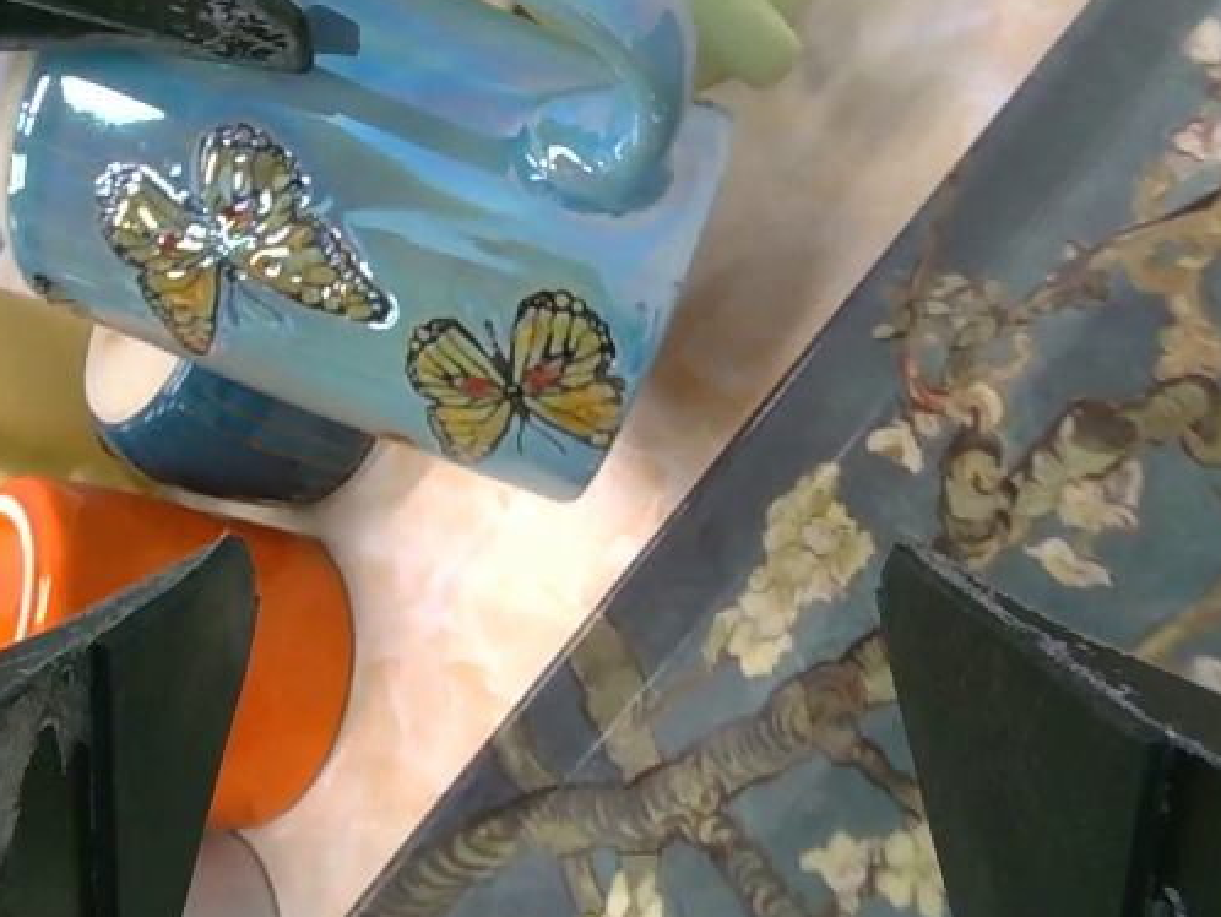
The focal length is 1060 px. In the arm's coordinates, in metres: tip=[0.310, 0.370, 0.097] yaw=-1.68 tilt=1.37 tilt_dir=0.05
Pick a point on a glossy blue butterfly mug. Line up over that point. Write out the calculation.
Glossy blue butterfly mug: at (342, 292)
Going straight down, the gripper lands at: (810, 663)
Gap right in the picture ~ -0.030 m
Gap up in the picture ~ 0.046 m
Picture right, in the arm's axes = (cos(yaw), sin(yaw)) = (cos(-1.68), sin(-1.68)) = (-0.109, -0.994)
Picture up, in the arm's axes = (-sin(yaw), cos(yaw)) = (0.994, -0.109)
Move = gap right * picture right + gap up * picture up = -0.030 * (-0.109, -0.994) + 0.046 * (0.994, -0.109) = (0.049, 0.025) m
Goal = tip + move = (0.310, 0.370) + (0.049, 0.025) = (0.359, 0.395) m
Distance to move = sqrt(0.049**2 + 0.025**2) = 0.055 m
Already lined up (within 0.02 m)? 0.055 >= 0.02, so no
